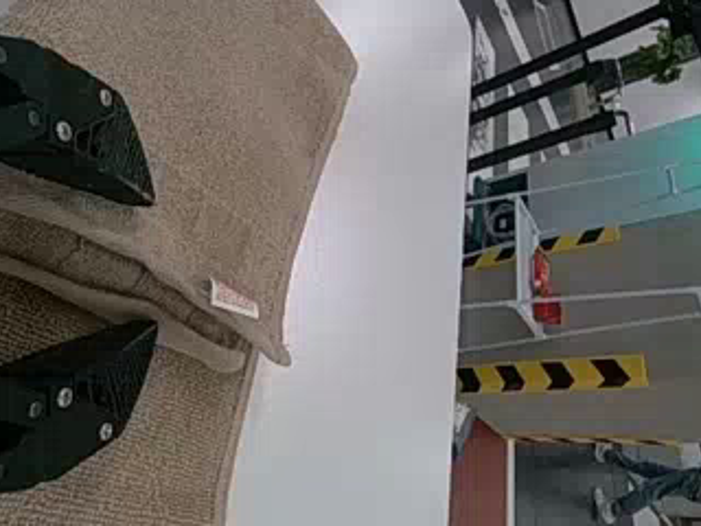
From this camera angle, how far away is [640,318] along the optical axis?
1888 mm

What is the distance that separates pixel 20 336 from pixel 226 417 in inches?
3.75

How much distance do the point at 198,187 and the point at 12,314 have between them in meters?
0.100

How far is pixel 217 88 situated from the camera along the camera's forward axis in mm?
254

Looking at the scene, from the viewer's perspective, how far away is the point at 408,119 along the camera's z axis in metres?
0.484

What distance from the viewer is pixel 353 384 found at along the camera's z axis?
32.1 cm

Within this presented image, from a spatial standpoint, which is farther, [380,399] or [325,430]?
[380,399]

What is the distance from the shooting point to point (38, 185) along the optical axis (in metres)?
0.165

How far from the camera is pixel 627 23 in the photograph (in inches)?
68.06

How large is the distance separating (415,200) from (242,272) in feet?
0.836

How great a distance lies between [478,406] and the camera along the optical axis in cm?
236.7

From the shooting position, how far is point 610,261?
6.864 ft

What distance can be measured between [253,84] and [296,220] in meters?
0.084

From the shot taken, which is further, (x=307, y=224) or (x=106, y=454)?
(x=307, y=224)

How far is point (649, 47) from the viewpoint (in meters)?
8.654

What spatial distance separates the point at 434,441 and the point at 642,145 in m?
2.413

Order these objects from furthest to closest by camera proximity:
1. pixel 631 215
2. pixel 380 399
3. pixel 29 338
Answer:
1. pixel 631 215
2. pixel 380 399
3. pixel 29 338

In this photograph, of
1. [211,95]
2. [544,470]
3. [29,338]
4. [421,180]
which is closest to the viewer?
[29,338]

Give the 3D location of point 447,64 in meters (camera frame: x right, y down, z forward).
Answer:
(0.126, -0.258, 0.624)

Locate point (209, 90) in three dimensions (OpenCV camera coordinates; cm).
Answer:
(-7.6, -9.2, 24.9)

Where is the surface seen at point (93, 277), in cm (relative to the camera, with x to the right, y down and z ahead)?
(-9.8, 0.5, 17.5)

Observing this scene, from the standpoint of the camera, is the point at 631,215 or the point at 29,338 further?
the point at 631,215

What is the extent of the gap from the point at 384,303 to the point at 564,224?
7.183 feet
